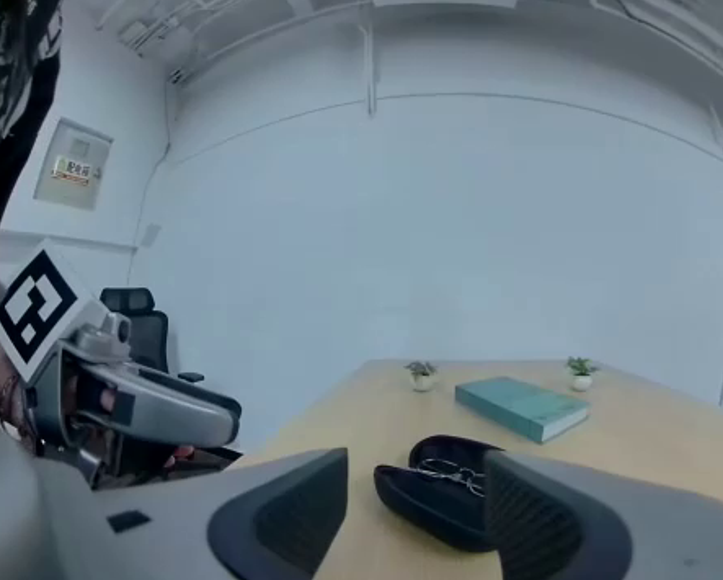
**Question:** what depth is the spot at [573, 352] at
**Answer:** 86.7 centimeters

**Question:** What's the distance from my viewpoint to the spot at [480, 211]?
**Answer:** 106.5 centimeters

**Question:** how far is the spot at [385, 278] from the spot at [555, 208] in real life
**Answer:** 91.0 centimeters

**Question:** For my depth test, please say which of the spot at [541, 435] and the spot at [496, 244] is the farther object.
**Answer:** the spot at [496, 244]

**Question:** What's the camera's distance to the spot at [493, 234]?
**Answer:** 103.8 centimeters

